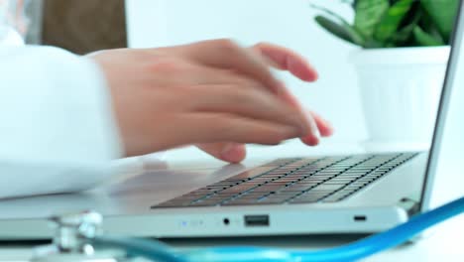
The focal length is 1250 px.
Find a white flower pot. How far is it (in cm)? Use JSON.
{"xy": [401, 92], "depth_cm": 126.3}
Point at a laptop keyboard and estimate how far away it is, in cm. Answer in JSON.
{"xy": [294, 181], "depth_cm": 76.3}
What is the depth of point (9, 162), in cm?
74.9
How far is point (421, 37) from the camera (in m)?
1.28
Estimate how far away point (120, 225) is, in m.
0.67
